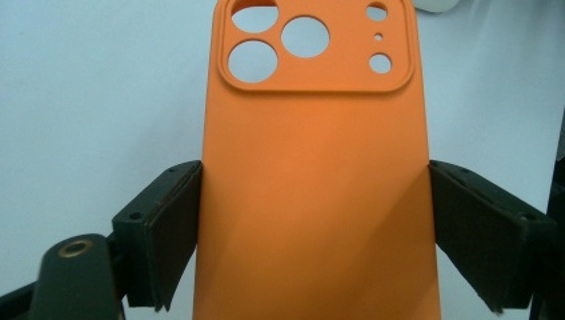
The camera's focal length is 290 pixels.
Query: Guess how far the flat orange plastic phone case located at (313, 180) is from the lens. Answer in millimetres.
Result: 81
Query: How much distance separates the camera from point (401, 212) (millimetres)?
Result: 81
Query: State how much farther from the camera point (77, 43) is than point (403, 271). Answer in millimetres.
Result: 176
Query: So how far away from us is point (536, 183) in this picture (millimetres)?
Result: 190
Query: How far is point (120, 84) from me, looking through this camera (millimetres)?
Result: 233
